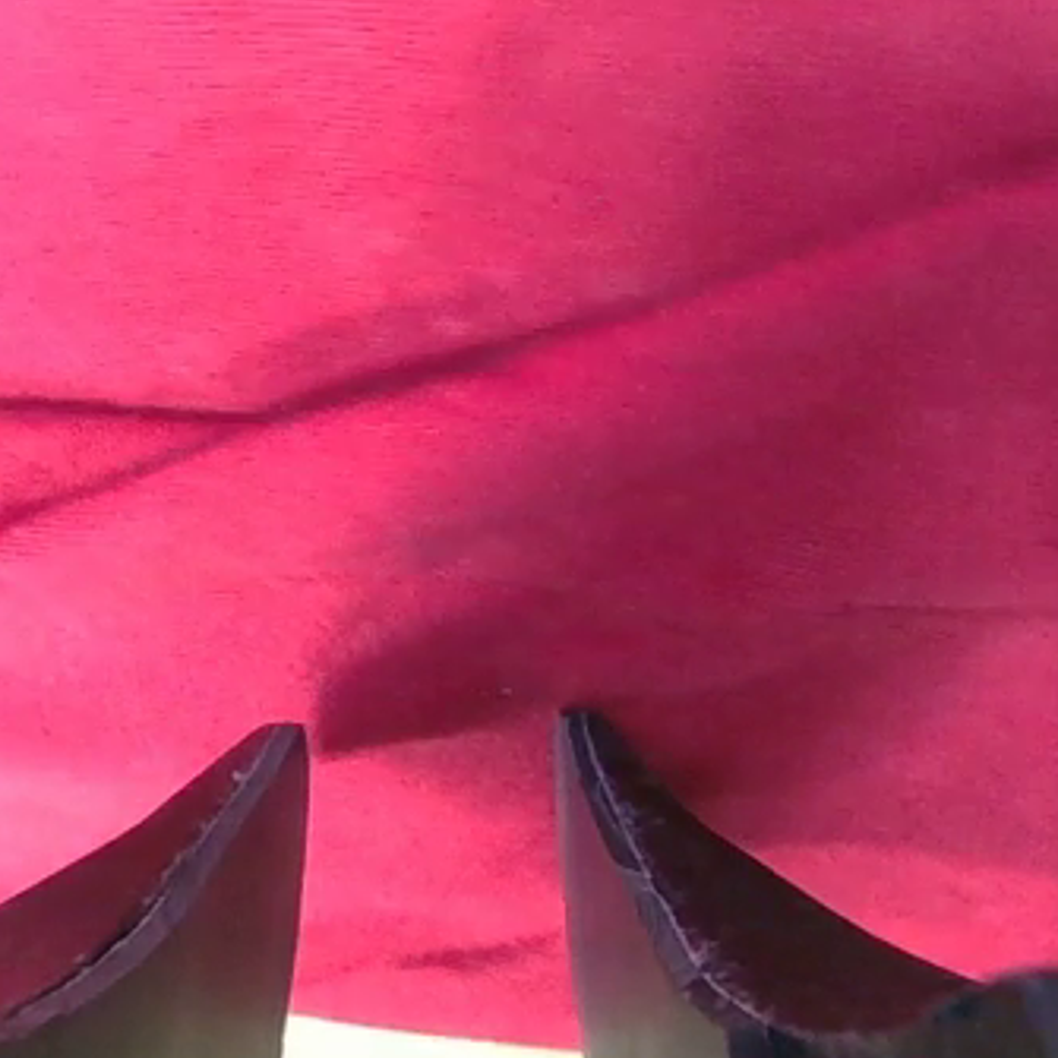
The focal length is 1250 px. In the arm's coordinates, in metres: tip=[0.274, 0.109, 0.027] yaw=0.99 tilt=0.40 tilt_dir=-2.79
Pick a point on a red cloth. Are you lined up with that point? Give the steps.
Red cloth: pixel (832, 298)
Going straight down, the gripper lands at: (449, 714)
Offset right in the image ≈ 0.037 m
Offset up in the image ≈ 0.060 m
Image right, in the arm's axes = (cos(yaw), sin(yaw)) = (cos(0.99), sin(0.99)) = (0.549, 0.836)
Image up, in the arm's axes = (-sin(yaw), cos(yaw)) = (-0.836, 0.549)
Move = offset right × image right + offset up × image up = 0.037 × (0.549, 0.836) + 0.060 × (-0.836, 0.549) = (-0.030, 0.064) m
Target = tip + move = (0.274, 0.109) + (-0.030, 0.064) = (0.244, 0.173) m
Length of the move = √((-0.030)² + 0.064²) = 0.071 m
Lined up (within 0.02 m)? 0.071 ≥ 0.02, so no
